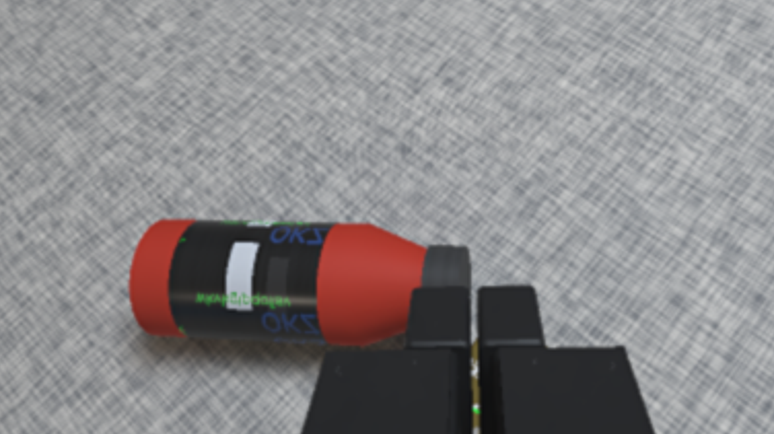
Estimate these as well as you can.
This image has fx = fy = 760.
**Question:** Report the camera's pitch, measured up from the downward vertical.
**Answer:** 30°

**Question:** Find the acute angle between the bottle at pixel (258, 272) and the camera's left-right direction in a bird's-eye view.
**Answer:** 8°

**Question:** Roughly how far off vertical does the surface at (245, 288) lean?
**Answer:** 60°

